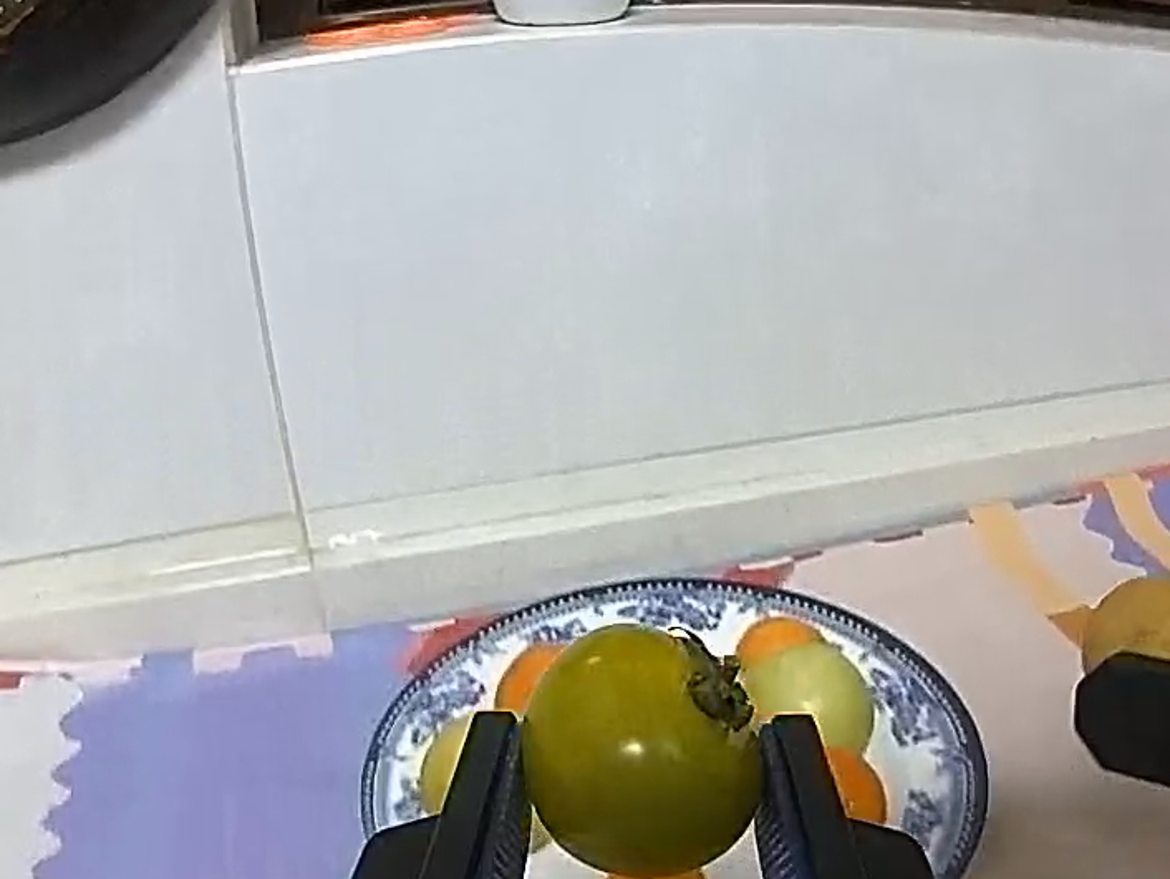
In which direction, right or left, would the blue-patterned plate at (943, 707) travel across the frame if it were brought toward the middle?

Left.

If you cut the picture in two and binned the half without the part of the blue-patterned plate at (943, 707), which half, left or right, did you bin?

Left.

